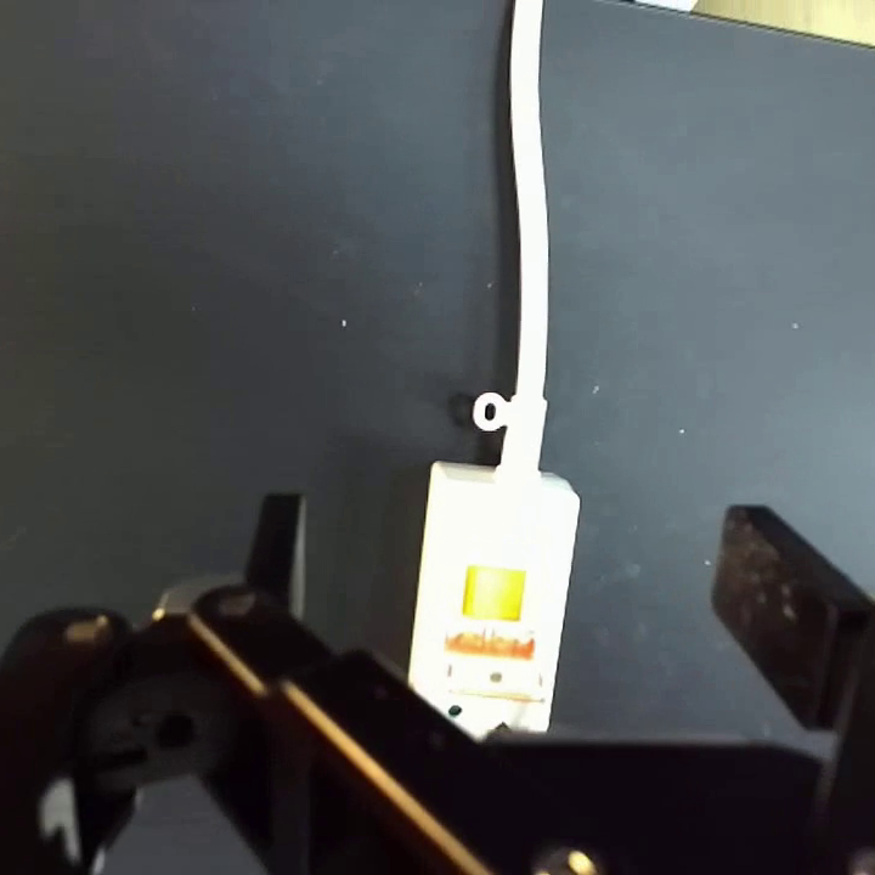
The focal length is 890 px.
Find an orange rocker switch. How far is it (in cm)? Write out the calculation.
Position in the image: (494, 592)
Opposite edges: (464, 591), (522, 596)
Span in pixels = √((522 - 464)² + (596 - 591)²) = 58 px
True span ≈ 2.1 cm
Distance from the camera = focal length · true span / span in pixels = 890 · 2.1 / 58 = 32.2 cm
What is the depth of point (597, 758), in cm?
9.4
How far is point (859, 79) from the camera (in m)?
0.32
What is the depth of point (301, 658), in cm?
10.7
